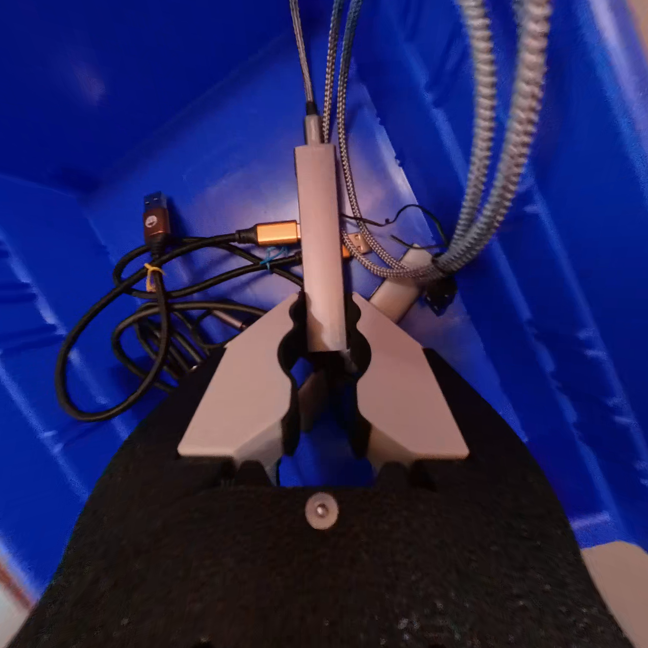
- How far is pixel x=272, y=25 from where the picture was taken in centimetres?
= 13.5
- How far is pixel x=222, y=464 from where the picture was taken in centimetres?
= 6.2
- How far is pixel x=205, y=581 from where the picture was taken in centimetres?
= 4.2
- How far is pixel x=153, y=450 from where the picture was taken in centimetres?
= 6.4
- How far is pixel x=510, y=385 from where the picture was taken in centimetres?
= 14.8
- How far is pixel x=38, y=497 from where the picture was taken in centimetres?
= 10.9
